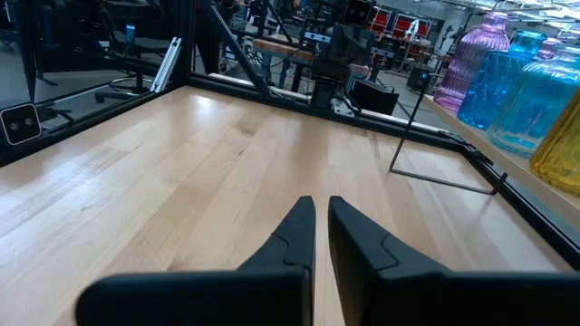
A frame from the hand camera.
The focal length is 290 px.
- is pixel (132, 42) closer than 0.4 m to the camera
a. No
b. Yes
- a
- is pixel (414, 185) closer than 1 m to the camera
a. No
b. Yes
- b
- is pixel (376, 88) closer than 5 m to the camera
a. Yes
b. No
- a
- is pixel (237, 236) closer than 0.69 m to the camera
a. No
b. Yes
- b
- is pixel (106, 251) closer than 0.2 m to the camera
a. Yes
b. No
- b
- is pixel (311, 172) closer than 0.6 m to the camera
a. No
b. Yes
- b
